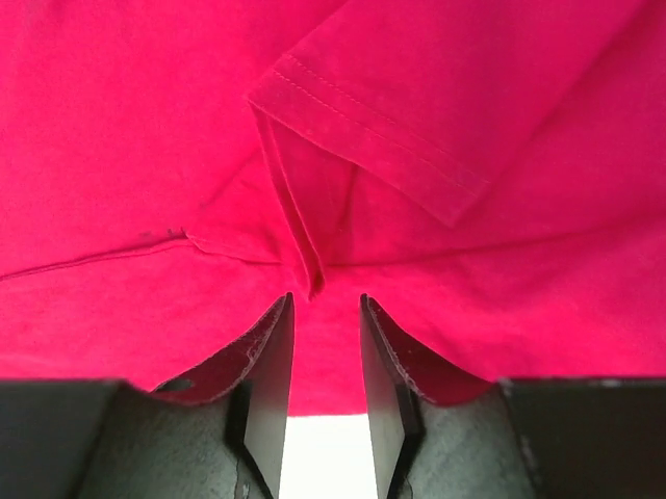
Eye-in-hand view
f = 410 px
How far should I advance the hand so its fingertips are level with the fabric @ (452, 160)?
That'd be 4.2 centimetres.

How far must I translate sideways so my jaws align with the fabric @ (452, 160)?
Looks like 4.7 centimetres right.

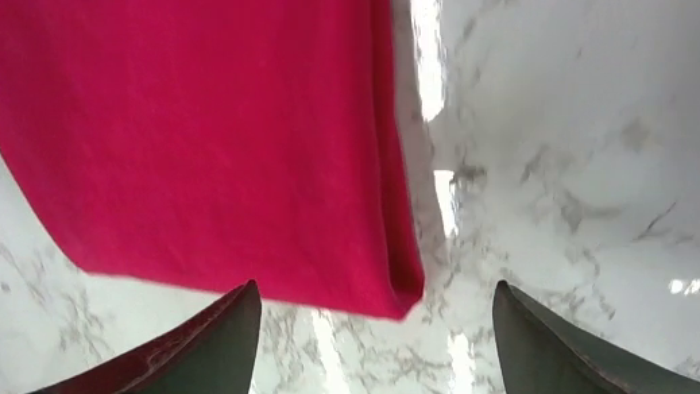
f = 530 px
How far should I advance the hand so its fingertips are level with the pink fabric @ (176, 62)?
That'd be 7.4 centimetres.

How far must I translate sideways so my jaws align with the pink fabric?
Looks like 6.6 centimetres left.

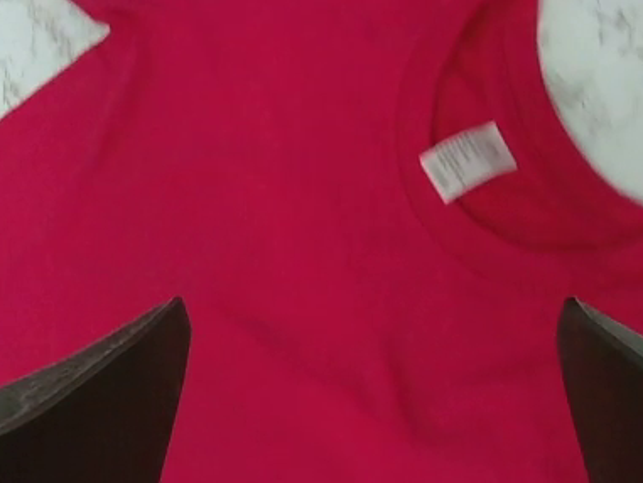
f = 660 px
How far should I advance the hand so its fingertips are level with the fabric @ (375, 472)?
That'd be 3.6 centimetres.

